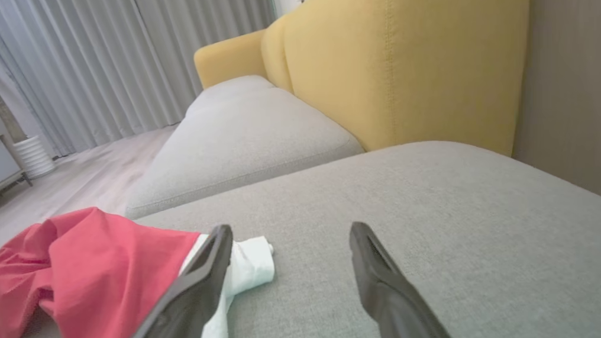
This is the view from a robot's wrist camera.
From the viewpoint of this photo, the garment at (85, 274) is 19 centimeters away.
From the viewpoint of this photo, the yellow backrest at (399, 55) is 56 centimeters away.
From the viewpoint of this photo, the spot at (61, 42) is 305 centimeters away.
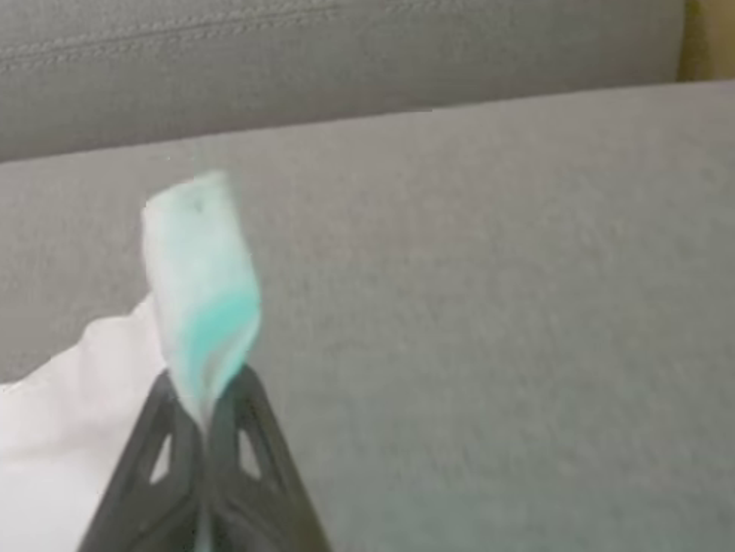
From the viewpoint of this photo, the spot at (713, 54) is 46 centimeters away.
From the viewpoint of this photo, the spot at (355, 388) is 21 centimeters away.
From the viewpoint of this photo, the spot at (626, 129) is 29 centimeters away.
